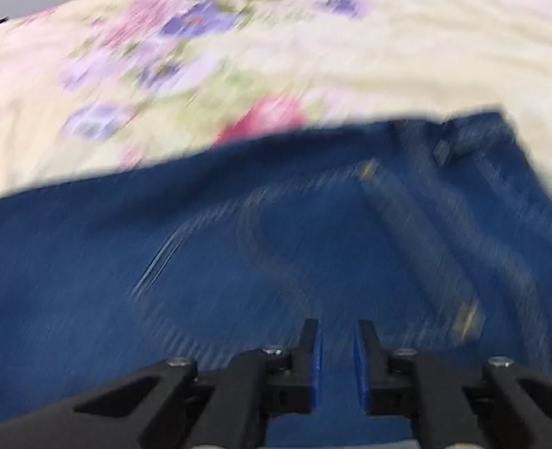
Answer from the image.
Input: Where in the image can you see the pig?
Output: No pig visible.
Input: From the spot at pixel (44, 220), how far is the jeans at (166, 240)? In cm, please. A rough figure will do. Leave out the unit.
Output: 12
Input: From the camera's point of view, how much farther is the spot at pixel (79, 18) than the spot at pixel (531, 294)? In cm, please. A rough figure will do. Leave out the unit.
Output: 44
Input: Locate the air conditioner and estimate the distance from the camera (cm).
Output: Not found.
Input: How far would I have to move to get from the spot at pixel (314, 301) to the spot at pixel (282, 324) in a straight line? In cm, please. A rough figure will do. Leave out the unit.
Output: 2
